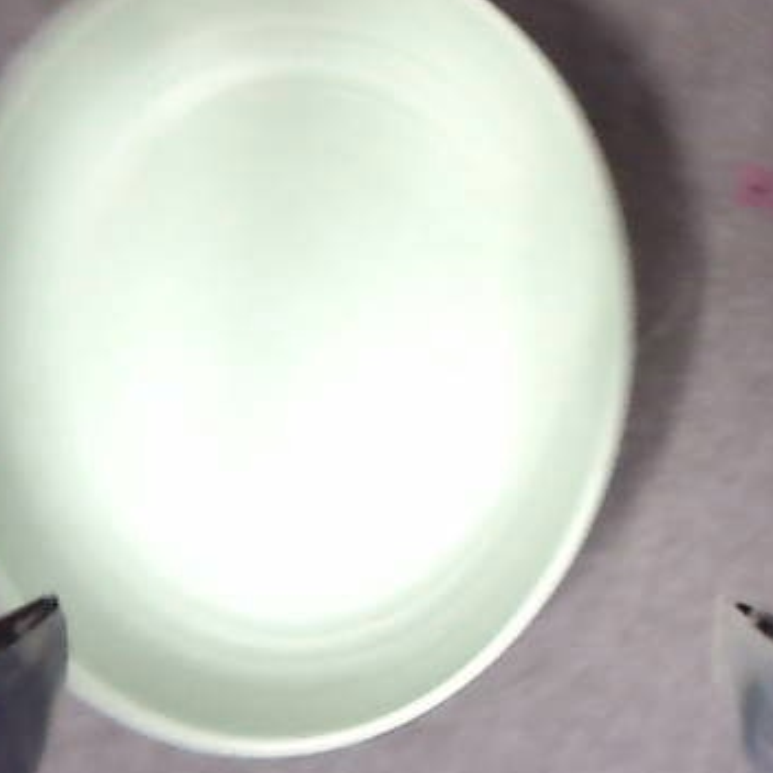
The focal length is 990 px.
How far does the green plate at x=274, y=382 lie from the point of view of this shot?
around 27.0 cm
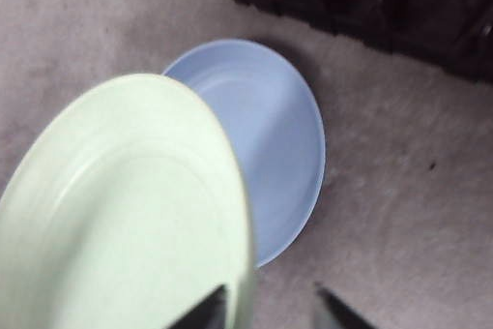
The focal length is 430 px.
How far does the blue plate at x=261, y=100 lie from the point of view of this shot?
around 38.5 cm
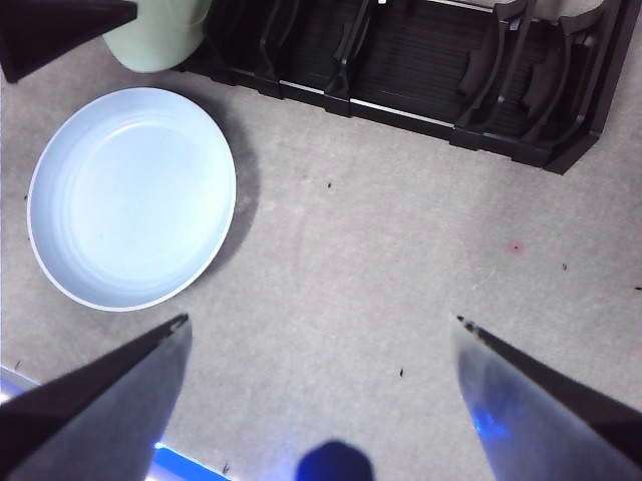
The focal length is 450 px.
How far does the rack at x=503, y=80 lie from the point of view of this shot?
around 32.8 cm
